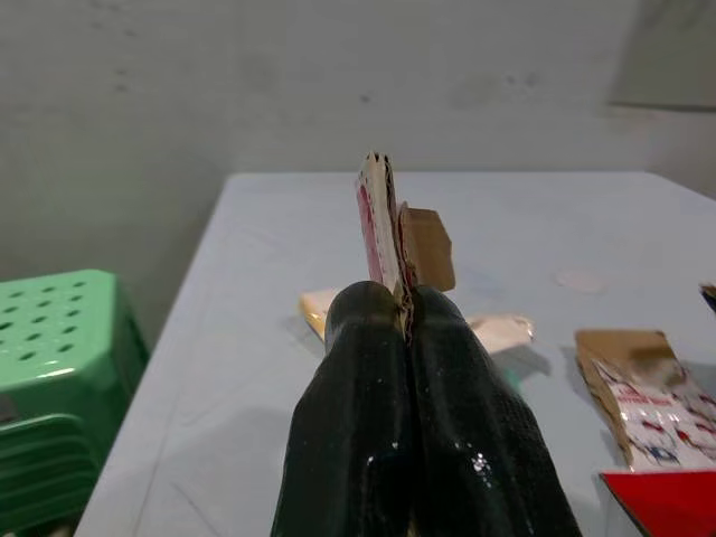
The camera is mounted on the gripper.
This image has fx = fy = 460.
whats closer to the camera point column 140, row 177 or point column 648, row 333 Point column 648, row 333.
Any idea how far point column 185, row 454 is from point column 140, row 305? About 69 centimeters.
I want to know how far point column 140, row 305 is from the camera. About 86 centimeters.
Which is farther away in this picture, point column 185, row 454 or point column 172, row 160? Point column 172, row 160.
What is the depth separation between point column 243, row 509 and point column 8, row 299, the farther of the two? About 42 centimeters.
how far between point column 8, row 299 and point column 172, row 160 About 33 centimeters.
